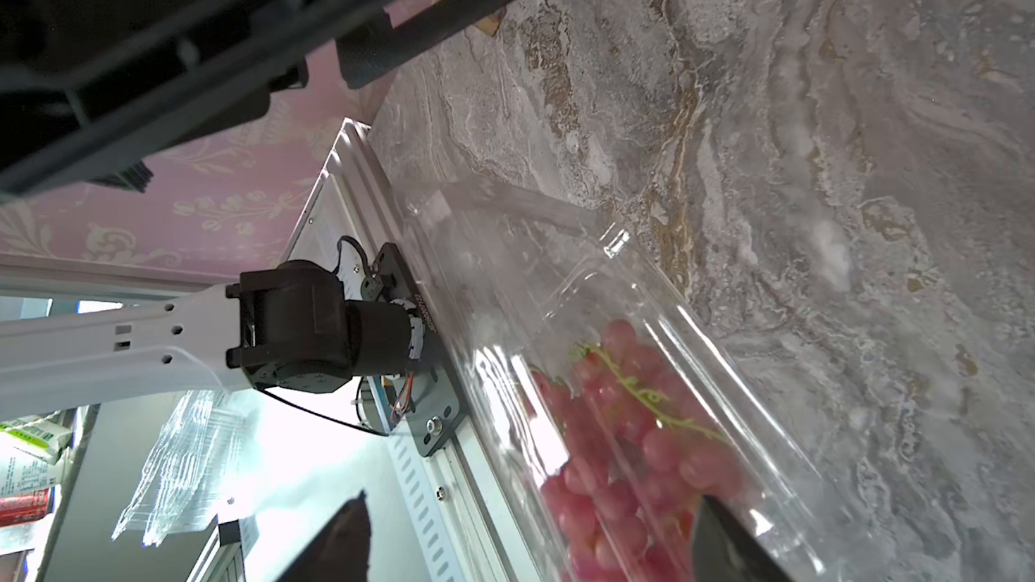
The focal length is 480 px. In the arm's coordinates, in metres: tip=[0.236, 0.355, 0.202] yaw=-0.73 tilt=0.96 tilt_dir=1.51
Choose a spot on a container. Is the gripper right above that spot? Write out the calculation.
Container: at (623, 423)
Going straight down, the gripper lands at: (784, 441)
Gap right in the image ≈ -0.063 m
Gap up in the image ≈ 0.006 m
Image right, in the arm's axes = (cos(yaw), sin(yaw)) = (cos(-0.73), sin(-0.73)) = (0.745, -0.667)
Image up, in the arm's axes = (-sin(yaw), cos(yaw)) = (0.667, 0.745)
Move = gap right * image right + gap up * image up = -0.063 * (0.745, -0.667) + 0.006 * (0.667, 0.745) = (-0.043, 0.046) m
New position = tip + move = (0.236, 0.355) + (-0.043, 0.046) = (0.193, 0.401) m
Distance to move = sqrt((-0.043)^2 + 0.046^2) = 0.063 m
Lined up (within 0.02 m)? 0.063 >= 0.02, so no
